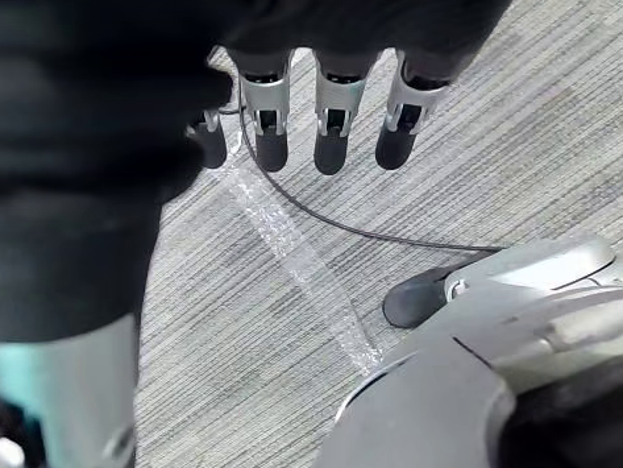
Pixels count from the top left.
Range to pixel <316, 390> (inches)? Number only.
23.6
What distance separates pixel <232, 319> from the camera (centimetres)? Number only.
63.3
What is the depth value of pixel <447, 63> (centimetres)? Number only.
11.4
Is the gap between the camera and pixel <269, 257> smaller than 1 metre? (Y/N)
Y
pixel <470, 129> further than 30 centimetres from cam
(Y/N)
Y
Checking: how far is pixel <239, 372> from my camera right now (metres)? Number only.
0.625
